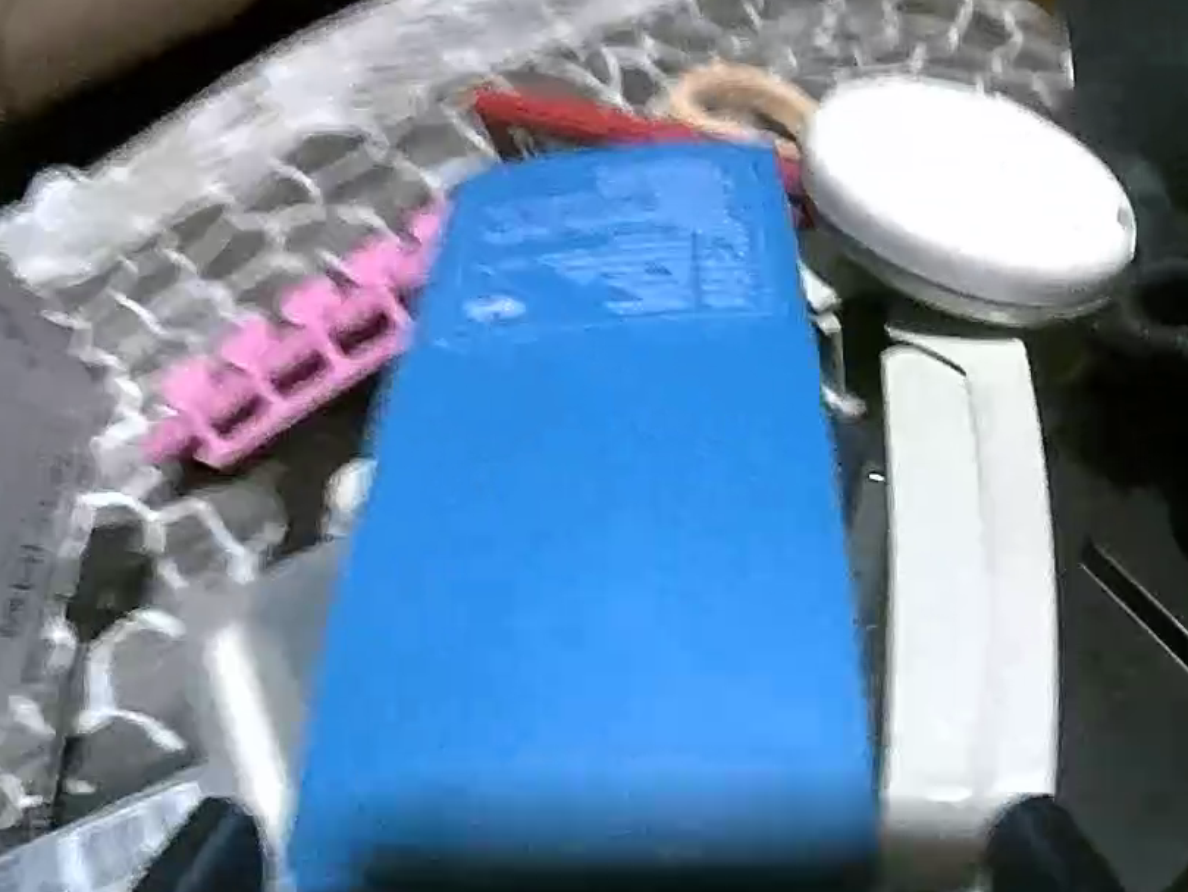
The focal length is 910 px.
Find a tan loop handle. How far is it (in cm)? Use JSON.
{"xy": [733, 103], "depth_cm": 28.6}
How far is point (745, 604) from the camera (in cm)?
11.8
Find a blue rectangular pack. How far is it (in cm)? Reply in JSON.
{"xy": [595, 700], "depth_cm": 11.2}
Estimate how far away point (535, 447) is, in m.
0.139
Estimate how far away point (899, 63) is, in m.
0.309
